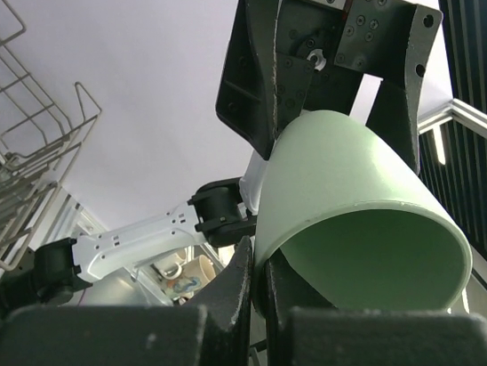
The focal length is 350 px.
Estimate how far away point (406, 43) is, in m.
0.230
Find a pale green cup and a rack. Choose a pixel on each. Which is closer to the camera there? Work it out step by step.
Pale green cup: at (355, 222), depth: about 18.3 cm
Rack: at (31, 142), depth: about 68.1 cm
Comparison: 18.3 < 68.1
Closer: pale green cup
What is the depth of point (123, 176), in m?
0.798
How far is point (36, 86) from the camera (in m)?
0.637
